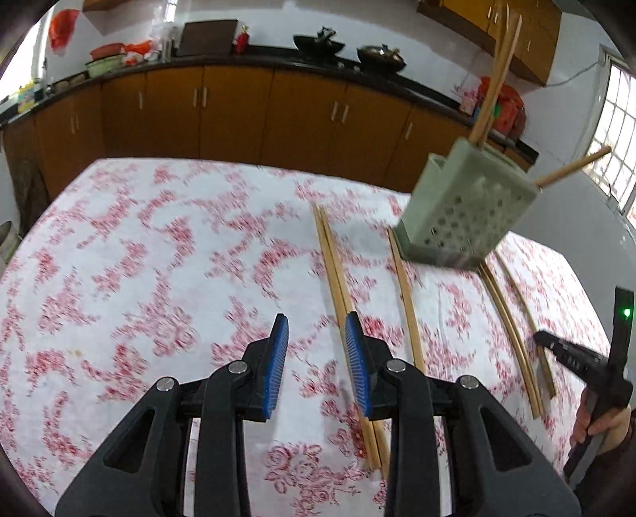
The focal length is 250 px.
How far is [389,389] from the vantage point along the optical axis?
72 millimetres

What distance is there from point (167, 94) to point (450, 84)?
6.638 ft

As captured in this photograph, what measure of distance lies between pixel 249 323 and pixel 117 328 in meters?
0.107

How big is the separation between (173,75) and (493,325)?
158.9cm

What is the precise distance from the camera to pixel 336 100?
1100 mm

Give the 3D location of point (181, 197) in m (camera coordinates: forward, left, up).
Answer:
(0.246, 0.157, 0.070)

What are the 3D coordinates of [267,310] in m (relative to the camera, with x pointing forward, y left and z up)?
(0.182, 0.038, -0.039)

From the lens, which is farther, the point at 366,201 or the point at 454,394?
the point at 366,201

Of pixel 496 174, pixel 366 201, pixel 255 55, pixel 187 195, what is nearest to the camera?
pixel 496 174

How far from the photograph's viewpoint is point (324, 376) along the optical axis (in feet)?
0.511

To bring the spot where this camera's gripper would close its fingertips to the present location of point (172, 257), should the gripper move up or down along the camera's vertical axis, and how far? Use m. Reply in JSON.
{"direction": "up", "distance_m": 0.036}

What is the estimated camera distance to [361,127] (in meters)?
1.221

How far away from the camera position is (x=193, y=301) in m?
0.170

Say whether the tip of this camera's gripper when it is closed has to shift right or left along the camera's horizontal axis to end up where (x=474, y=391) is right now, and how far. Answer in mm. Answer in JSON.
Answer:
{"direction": "right", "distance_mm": 53}

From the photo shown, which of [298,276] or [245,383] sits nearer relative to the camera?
[245,383]

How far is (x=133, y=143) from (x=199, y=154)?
0.508 m

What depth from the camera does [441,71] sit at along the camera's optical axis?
132.2 centimetres

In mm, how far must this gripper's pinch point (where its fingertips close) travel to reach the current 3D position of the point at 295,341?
49

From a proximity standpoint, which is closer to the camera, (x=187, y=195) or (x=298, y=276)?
(x=298, y=276)

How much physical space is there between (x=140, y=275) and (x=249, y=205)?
0.460ft

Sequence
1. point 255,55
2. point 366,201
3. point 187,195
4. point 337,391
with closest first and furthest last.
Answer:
point 337,391, point 187,195, point 366,201, point 255,55

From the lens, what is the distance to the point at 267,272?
0.207 metres

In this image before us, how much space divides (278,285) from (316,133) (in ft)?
4.149

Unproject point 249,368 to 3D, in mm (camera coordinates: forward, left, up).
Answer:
(79, 24, -39)

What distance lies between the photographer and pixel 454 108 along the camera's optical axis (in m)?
1.525

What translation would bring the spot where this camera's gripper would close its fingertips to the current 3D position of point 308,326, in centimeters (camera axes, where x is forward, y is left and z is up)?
(5.0, 0.7, -1.7)

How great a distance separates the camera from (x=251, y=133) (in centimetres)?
121.3
